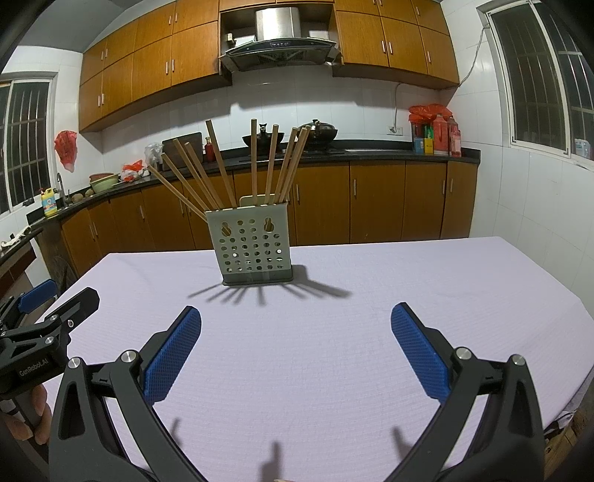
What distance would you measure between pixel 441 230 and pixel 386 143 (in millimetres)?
923

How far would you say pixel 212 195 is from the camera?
325 millimetres

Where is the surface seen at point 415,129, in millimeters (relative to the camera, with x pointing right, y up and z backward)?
(1089, 1025, -1725)

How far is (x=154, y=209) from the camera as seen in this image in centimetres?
146.2

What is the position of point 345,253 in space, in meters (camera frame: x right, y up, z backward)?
(0.102, -0.027, -0.481)

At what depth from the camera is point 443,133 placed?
1.454m

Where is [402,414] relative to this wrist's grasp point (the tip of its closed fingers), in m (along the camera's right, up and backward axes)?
(0.104, -0.137, -0.031)

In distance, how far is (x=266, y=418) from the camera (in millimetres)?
175

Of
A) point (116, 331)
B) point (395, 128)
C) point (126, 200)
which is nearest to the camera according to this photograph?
point (116, 331)

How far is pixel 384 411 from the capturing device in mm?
169

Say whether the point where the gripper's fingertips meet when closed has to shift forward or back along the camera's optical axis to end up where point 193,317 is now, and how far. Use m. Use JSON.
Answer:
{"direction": "back", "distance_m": 0.026}

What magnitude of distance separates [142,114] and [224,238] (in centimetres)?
229.5

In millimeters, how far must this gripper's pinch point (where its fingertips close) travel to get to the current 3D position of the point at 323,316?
203

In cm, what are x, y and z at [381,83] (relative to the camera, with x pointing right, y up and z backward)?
(77.3, 145.4, -163.3)

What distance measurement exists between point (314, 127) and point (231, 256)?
4.657 ft

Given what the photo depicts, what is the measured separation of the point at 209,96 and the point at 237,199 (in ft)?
3.626

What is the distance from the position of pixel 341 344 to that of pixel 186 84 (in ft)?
6.398

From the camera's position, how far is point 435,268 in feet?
1.304

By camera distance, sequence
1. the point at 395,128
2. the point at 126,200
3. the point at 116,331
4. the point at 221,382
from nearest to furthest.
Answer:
the point at 221,382 → the point at 116,331 → the point at 126,200 → the point at 395,128

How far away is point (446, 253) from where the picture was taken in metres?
0.447

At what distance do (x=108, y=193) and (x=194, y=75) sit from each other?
3.804 ft

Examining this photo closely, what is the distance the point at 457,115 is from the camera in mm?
1483

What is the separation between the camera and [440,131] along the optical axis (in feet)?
4.773

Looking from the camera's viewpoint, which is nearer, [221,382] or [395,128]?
[221,382]

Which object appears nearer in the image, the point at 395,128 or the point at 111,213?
the point at 111,213

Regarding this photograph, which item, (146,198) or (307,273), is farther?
(146,198)

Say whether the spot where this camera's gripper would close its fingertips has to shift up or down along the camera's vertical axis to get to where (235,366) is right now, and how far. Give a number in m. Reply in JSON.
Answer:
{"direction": "down", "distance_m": 0.114}
